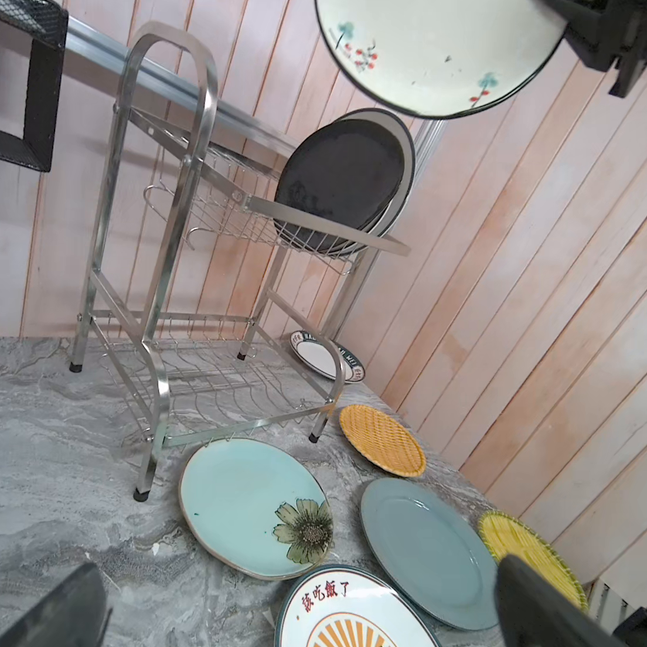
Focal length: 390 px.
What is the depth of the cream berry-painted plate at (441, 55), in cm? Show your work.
Actual span ≈ 15.3 cm
Edges: (333, 55), (550, 55)
Span in the image = 550 − 333 = 217 px
Depth = focal length × actual span ÷ span in the image = 390 × 15.3 ÷ 217 = 27.5 cm
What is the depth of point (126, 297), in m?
0.67
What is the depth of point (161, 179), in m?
0.61
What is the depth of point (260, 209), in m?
0.33
